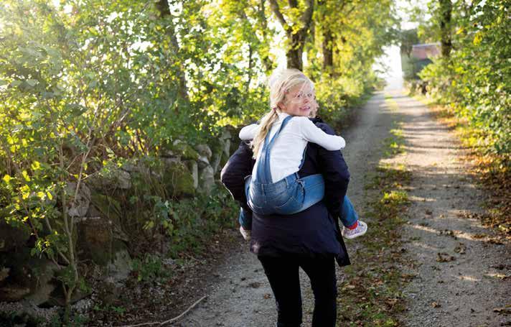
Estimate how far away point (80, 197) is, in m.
5.70
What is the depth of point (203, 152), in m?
8.66
